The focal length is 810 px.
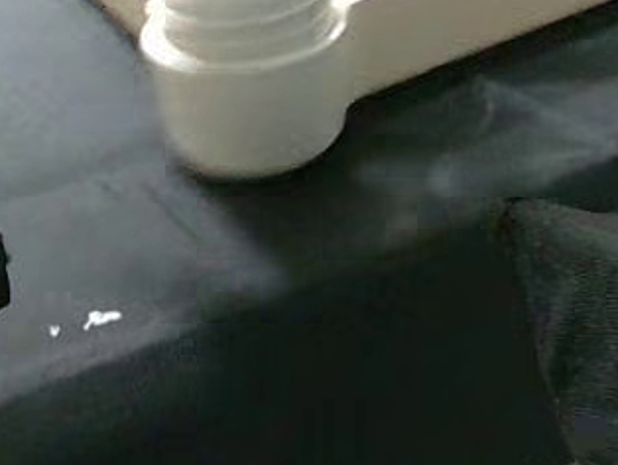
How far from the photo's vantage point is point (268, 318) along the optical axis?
17.7 cm

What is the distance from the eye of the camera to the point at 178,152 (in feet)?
0.731

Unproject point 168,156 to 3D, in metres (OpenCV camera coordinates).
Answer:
(-0.040, -0.022, 0.228)

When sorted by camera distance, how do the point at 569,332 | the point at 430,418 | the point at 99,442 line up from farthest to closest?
the point at 430,418 → the point at 99,442 → the point at 569,332

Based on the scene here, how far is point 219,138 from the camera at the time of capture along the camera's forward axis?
8.08 inches

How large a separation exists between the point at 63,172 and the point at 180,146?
0.121ft

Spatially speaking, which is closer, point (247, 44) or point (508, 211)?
point (508, 211)

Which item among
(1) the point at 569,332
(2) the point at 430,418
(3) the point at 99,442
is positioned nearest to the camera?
(1) the point at 569,332

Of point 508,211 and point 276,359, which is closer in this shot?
point 508,211

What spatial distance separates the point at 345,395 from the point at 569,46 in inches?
5.00

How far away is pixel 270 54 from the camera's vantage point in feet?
0.629

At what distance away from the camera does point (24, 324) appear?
0.178 metres

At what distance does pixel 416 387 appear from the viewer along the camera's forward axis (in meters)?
0.194

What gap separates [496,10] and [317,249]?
88mm

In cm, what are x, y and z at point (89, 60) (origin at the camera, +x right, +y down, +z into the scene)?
(-7.9, -6.2, 28.2)

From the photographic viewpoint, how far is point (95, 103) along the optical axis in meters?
0.257

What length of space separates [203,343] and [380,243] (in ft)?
0.156

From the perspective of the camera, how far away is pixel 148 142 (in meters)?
0.235

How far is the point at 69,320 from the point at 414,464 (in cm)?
8.8

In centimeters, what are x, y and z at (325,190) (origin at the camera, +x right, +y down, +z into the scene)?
(0.4, -1.1, 20.9)

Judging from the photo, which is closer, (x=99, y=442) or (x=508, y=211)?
(x=508, y=211)

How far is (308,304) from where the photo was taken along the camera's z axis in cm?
18.0
